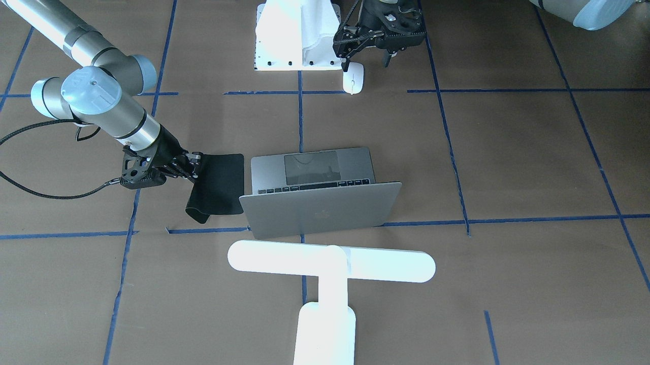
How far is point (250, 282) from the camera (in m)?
0.780
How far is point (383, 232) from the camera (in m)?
0.841
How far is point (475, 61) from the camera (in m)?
1.073
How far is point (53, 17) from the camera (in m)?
0.689
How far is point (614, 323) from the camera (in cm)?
77.9
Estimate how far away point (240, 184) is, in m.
0.877
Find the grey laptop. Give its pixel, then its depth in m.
(316, 193), 0.653 m
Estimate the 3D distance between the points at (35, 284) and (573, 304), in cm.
118.3
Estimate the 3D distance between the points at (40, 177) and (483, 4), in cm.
140.3
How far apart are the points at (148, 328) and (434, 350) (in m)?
0.599
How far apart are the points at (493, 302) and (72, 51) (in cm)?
103.1
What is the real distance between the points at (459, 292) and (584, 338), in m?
0.275
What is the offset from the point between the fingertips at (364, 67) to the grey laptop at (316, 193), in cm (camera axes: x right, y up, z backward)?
-9.9, -26.5, 8.5
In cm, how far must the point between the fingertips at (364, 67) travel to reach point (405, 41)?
17.2
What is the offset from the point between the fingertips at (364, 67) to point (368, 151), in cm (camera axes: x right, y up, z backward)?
3.2, -16.1, -18.8
